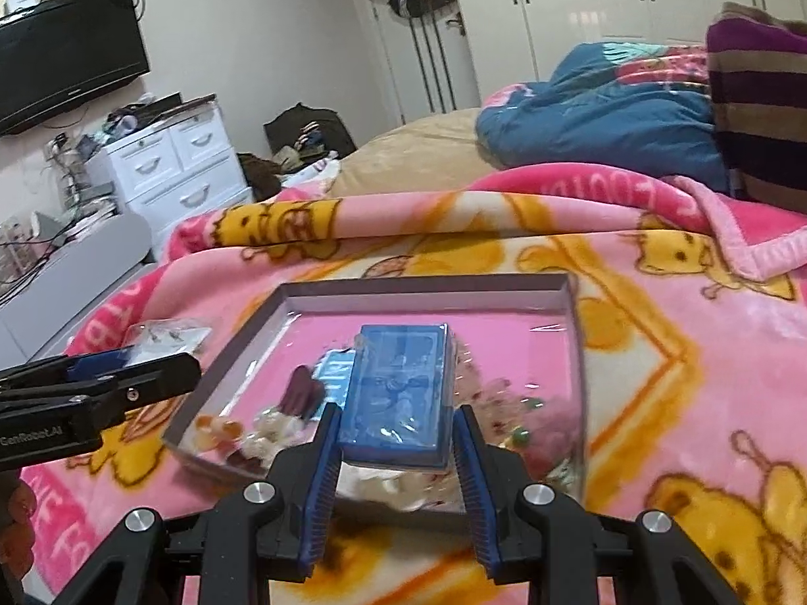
How far should the jaws open to grab the blue box? (in millimeters) No need to be exact. Number only.
30
Looking at this photo, is the blue box or the tray farther from where the picture was taken?
tray
Tell me how far it is between the tray at pixel (435, 286) and the blue box at pixel (398, 391). (in millimeters) No need to be exact. Number only.
280
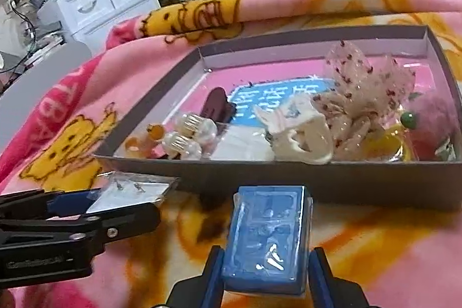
How far should the jaws open to grab the small blue packet? (in millimeters) No need to be exact. Number only.
30
